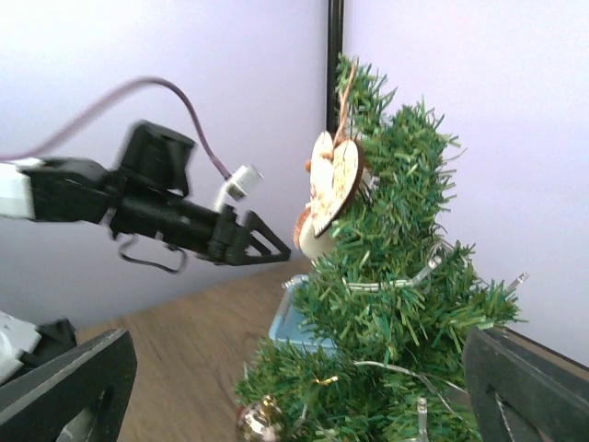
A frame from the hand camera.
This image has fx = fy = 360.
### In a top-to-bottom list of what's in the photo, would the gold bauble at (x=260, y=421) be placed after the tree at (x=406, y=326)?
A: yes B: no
A: yes

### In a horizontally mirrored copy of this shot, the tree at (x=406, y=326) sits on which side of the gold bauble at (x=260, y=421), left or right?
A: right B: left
B: left

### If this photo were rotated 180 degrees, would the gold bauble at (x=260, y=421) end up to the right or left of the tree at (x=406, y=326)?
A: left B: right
B: right

